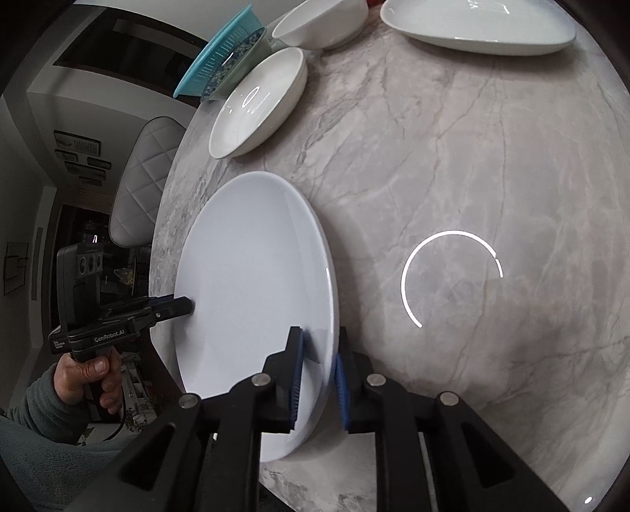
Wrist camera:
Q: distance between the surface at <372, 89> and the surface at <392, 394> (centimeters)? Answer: ~18.9 centimeters.
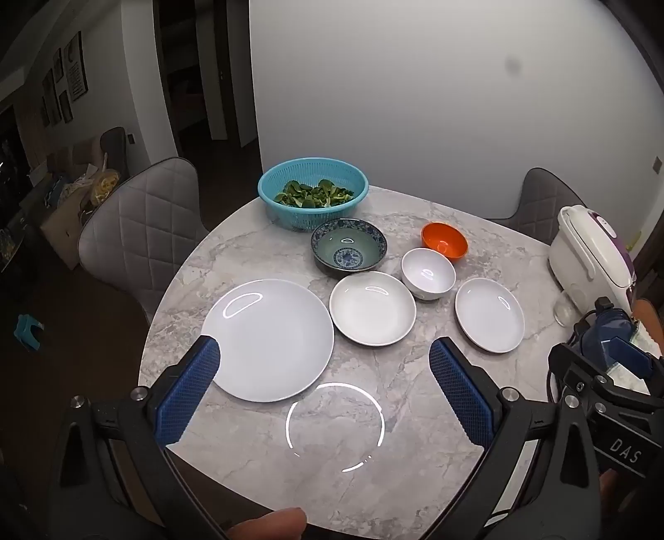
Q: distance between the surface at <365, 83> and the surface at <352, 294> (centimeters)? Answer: ~87.2 centimeters.
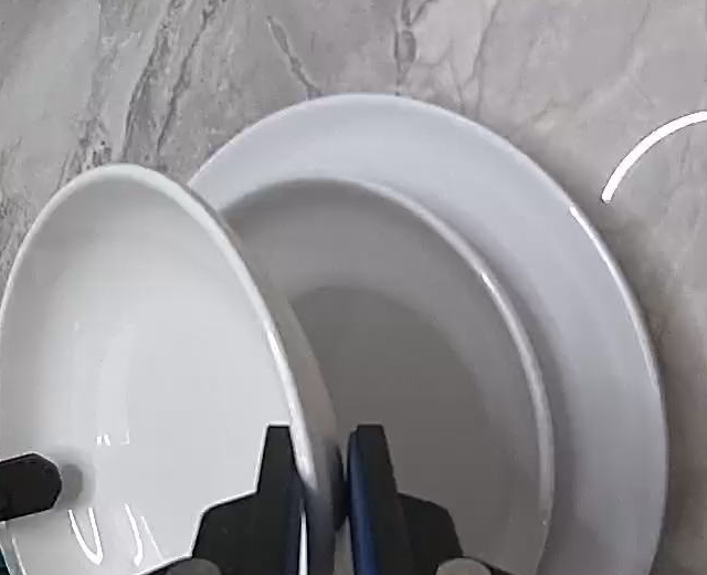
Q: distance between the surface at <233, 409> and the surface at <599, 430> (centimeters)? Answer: ~9.0 centimeters.
